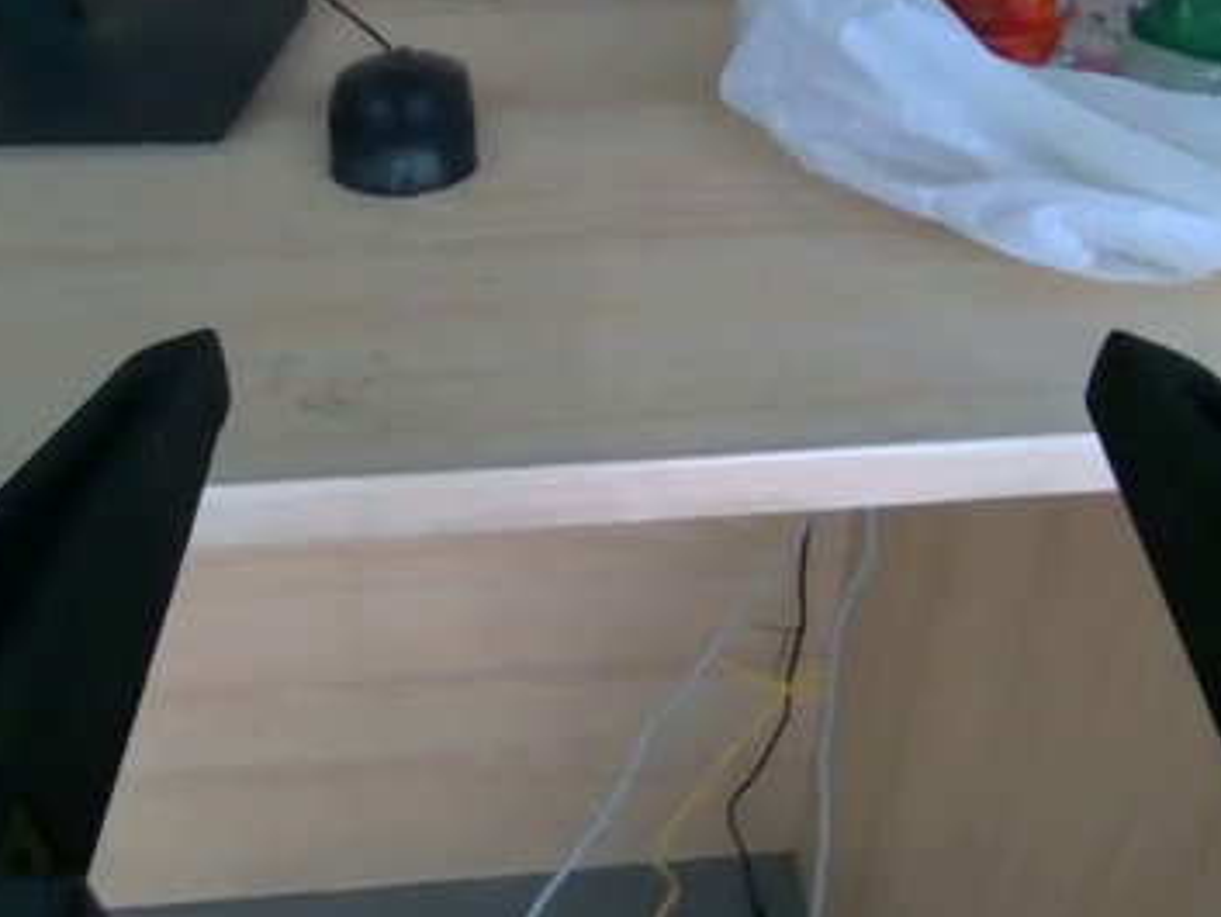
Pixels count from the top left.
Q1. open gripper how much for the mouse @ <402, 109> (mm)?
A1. Around 48 mm

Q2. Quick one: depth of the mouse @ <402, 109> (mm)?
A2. Around 370 mm

